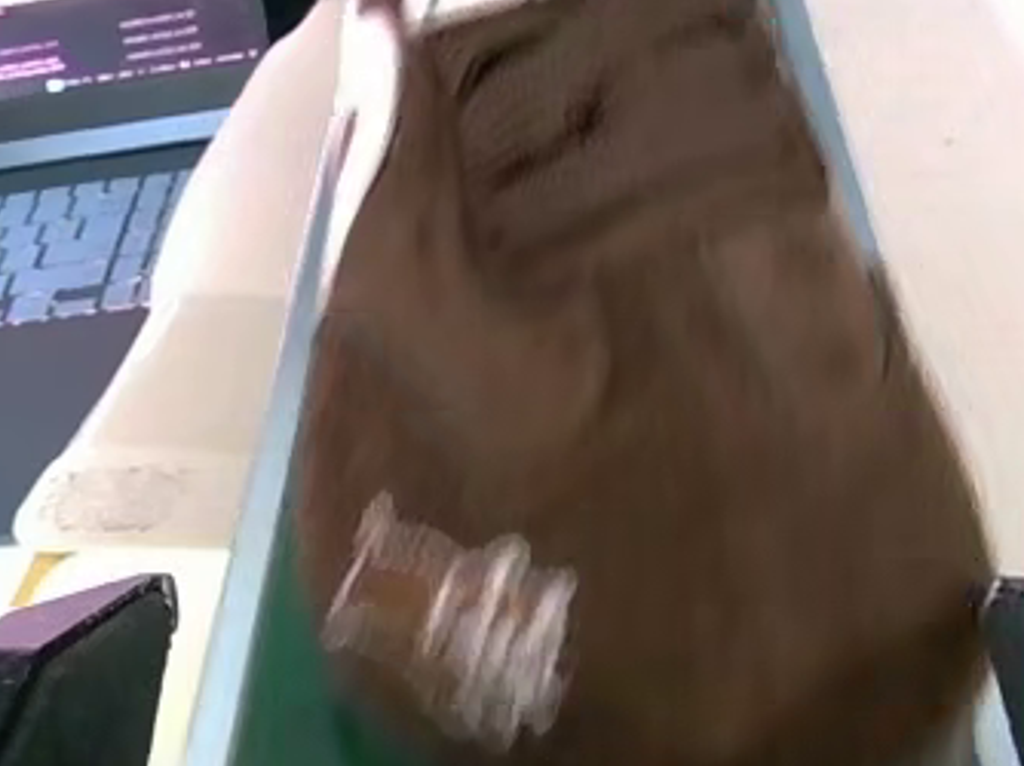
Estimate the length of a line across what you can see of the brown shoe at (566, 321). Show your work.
Real span ≈ 6.1 cm
Edges: (323, 321), (896, 321)
Span in the image = 896 − 323 = 573 px
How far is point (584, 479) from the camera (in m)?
0.109
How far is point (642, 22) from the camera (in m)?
0.139
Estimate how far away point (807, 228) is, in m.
0.125
